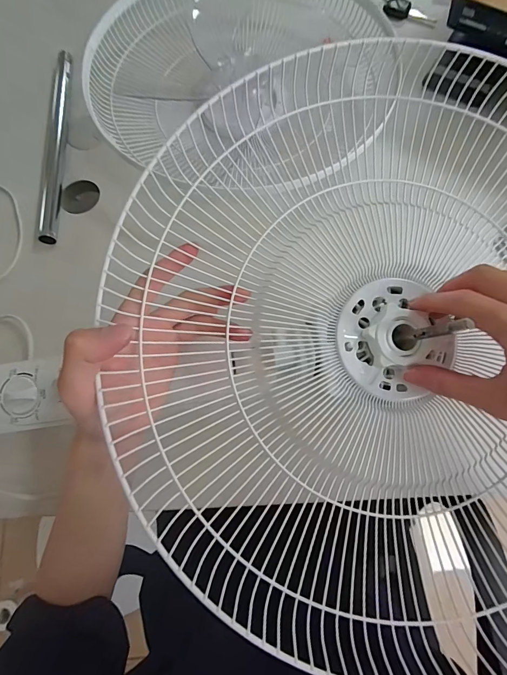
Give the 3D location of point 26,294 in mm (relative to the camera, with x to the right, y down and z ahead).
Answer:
(-326, -62, 495)

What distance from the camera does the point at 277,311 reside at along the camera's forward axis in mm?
281

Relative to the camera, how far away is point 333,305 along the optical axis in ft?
0.94

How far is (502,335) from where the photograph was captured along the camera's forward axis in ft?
0.71

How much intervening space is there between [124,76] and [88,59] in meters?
0.05

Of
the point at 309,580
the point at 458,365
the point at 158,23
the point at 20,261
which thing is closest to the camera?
the point at 309,580

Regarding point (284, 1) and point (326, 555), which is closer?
point (326, 555)

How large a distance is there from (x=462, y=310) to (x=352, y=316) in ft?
0.26

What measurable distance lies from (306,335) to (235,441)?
0.10m

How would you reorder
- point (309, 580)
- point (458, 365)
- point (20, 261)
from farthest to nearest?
point (20, 261), point (458, 365), point (309, 580)

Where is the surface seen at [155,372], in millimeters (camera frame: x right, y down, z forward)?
(-73, 26, 256)

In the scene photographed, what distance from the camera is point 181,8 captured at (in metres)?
0.56

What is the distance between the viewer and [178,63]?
54.9 centimetres

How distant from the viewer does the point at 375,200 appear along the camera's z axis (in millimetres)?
301

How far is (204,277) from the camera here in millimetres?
286

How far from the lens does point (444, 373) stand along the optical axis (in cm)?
25.0

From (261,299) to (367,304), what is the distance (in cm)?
8.9

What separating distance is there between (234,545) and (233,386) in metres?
0.11

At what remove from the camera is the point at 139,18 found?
547 millimetres

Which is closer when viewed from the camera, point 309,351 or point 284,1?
point 309,351

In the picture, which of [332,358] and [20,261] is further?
[20,261]

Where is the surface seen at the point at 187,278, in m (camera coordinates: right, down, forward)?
(-0.054, -0.048, 0.282)

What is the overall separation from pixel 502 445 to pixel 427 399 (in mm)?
69
